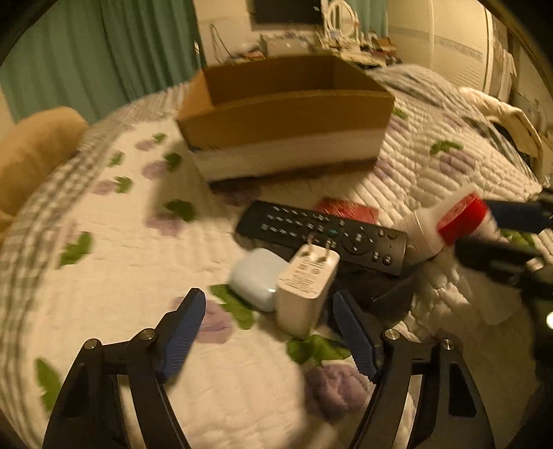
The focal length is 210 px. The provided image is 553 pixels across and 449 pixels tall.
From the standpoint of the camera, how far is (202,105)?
0.231m

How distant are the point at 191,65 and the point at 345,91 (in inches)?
86.71

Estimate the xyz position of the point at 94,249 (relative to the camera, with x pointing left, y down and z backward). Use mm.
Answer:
(137, 10, -127)

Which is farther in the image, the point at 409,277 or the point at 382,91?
the point at 382,91

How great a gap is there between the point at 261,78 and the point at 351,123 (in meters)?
0.193

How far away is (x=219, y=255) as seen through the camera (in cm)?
18.6

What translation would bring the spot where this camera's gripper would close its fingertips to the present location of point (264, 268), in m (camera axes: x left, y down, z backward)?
(0.003, -0.010, -0.033)

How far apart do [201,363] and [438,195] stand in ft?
0.818

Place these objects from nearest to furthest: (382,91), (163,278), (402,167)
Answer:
(163,278)
(382,91)
(402,167)

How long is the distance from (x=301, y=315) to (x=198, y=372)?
0.070 m

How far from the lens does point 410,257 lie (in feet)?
0.480

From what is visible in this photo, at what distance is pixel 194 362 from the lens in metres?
0.096

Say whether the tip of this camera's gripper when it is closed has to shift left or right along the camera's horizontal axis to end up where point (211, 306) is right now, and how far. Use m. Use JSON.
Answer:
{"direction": "left", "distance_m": 0.040}

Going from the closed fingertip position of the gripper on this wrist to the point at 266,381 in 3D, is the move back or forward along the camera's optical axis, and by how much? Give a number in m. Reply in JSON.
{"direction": "back", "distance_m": 0.031}

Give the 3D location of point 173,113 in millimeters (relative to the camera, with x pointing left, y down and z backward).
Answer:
(216, -281, -390)

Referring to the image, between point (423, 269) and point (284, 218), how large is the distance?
134mm

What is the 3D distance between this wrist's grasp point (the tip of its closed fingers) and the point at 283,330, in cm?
3.7

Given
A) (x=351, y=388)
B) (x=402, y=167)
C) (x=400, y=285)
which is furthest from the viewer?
(x=402, y=167)

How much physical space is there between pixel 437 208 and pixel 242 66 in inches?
12.57

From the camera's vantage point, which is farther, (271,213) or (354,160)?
(354,160)

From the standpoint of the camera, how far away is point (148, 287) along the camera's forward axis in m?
0.130

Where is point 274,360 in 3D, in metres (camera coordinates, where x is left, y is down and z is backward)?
(-0.004, 0.076, -0.115)

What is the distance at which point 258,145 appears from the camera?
18.6cm

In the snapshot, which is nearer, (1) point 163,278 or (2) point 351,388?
(2) point 351,388

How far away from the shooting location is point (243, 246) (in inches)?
7.69

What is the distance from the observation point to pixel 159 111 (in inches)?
16.08

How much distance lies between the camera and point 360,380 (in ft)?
0.334
